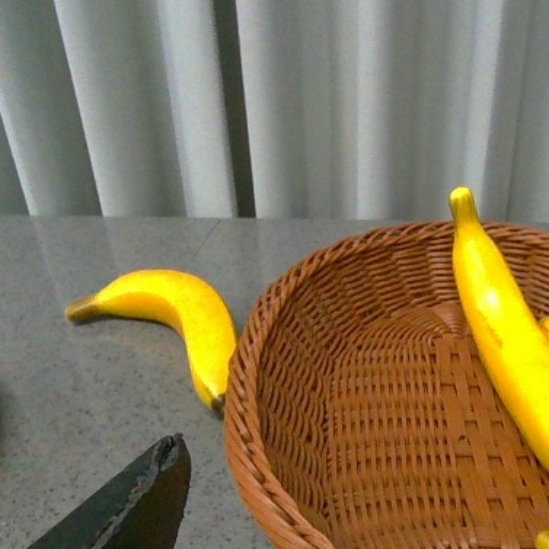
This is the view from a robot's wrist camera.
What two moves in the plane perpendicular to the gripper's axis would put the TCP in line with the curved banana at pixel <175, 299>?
13.8 cm to the left, 12.4 cm down

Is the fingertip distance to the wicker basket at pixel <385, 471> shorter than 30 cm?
Yes

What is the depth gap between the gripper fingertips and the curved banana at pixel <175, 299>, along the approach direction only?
28.3 cm

